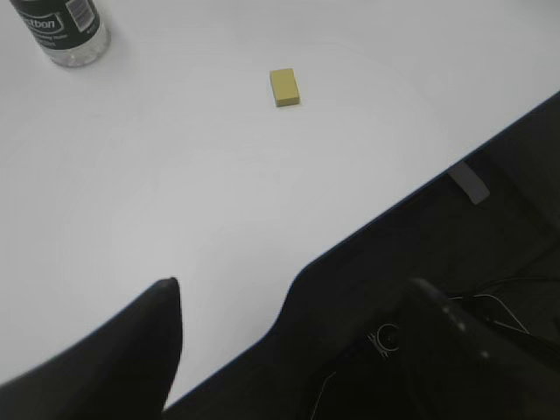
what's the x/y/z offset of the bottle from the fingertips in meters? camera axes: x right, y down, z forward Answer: (-0.176, -0.170, 0.237)
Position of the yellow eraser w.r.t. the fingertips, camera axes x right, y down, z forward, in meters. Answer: (0.000, -0.137, 0.260)
